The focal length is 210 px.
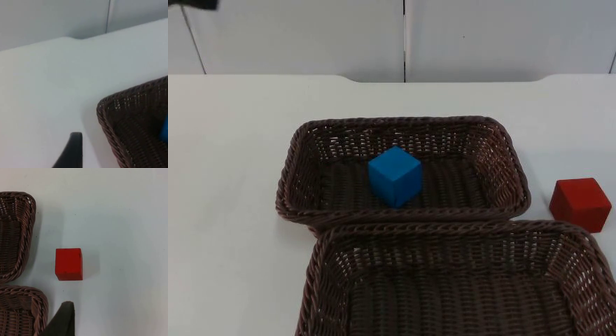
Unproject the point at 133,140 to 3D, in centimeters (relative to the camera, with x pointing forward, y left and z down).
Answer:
(42.6, -9.6, 11.0)

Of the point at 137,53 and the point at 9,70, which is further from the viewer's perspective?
the point at 137,53

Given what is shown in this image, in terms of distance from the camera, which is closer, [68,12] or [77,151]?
[77,151]

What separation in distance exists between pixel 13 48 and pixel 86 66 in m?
0.21

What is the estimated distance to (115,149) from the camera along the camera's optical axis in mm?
363

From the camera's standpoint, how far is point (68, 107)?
0.48 meters

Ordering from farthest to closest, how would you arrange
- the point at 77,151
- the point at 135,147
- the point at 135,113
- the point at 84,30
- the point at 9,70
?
1. the point at 84,30
2. the point at 9,70
3. the point at 135,113
4. the point at 135,147
5. the point at 77,151

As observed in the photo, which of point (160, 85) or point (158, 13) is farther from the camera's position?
point (158, 13)

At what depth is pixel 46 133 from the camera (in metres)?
0.45

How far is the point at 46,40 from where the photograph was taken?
600 mm

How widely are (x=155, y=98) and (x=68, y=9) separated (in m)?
0.30

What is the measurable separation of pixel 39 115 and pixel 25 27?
22.8cm

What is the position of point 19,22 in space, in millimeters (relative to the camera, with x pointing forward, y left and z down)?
(520, 157, -149)

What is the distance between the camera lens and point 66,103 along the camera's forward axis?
490 mm

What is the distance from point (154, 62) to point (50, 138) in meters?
0.32

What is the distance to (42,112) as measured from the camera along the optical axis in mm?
477

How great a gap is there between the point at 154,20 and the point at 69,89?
15.12 inches

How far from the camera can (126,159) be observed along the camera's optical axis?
0.35 m

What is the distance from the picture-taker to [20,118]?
0.47 m

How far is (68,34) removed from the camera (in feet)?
2.01

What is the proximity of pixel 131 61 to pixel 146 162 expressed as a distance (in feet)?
0.84

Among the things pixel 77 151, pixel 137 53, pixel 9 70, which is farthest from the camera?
pixel 137 53

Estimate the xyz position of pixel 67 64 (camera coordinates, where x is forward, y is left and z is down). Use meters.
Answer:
(0.556, 0.043, -0.051)
